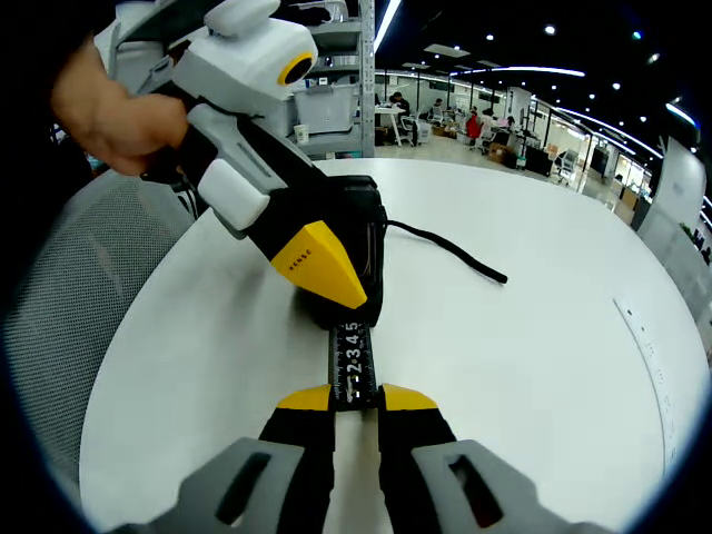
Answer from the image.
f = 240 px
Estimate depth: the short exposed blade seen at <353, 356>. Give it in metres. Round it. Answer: 0.13 metres.
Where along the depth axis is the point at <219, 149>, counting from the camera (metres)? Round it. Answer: 0.09 metres.
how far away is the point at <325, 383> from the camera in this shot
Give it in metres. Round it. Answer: 0.13 metres.
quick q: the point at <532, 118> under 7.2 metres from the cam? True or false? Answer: True.
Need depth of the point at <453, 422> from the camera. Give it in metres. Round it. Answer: 0.11 metres.
